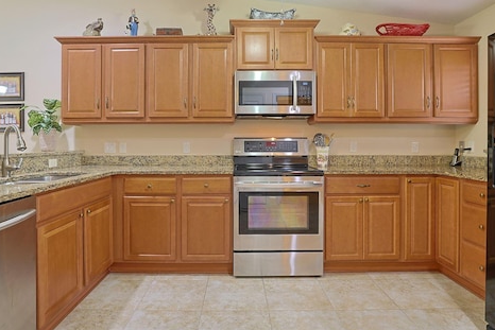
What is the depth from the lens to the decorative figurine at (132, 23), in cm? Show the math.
Edge pixels: (134, 9), (131, 36)
True size parallel to the image plane: about 27.0 cm
Size in the image = sqrt((134 - 131)^2 + (36 - 9)^2) = 27 px
Focal length: about 320 px
Depth = focal length * true size / size in the image = 320 * 27.0 / 27 = 320.0 cm
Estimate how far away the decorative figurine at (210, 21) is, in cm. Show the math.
Edge pixels: (211, 3), (211, 35)
True size parallel to the image plane: about 32.3 cm
Size in the image = 35 - 3 = 32 px
Depth = focal length * true size / size in the image = 320 * 32.3 / 32 = 323.0 cm
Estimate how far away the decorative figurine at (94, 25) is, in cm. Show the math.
Edge pixels: (84, 28), (103, 28)
True size parallel to the image plane: about 18.5 cm
Size in the image = 103 - 84 = 19 px
Depth = focal length * true size / size in the image = 320 * 18.5 / 19 = 311.6 cm
